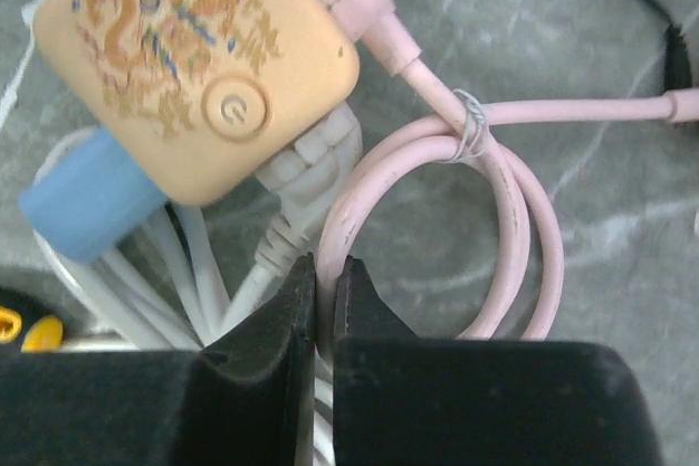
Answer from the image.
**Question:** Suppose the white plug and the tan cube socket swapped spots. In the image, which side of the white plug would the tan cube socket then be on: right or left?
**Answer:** right

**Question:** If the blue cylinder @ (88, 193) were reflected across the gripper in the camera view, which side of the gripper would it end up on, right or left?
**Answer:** right

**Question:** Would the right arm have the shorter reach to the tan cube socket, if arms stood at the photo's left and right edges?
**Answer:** no

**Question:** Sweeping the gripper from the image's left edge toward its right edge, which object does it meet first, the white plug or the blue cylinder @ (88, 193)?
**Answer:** the blue cylinder

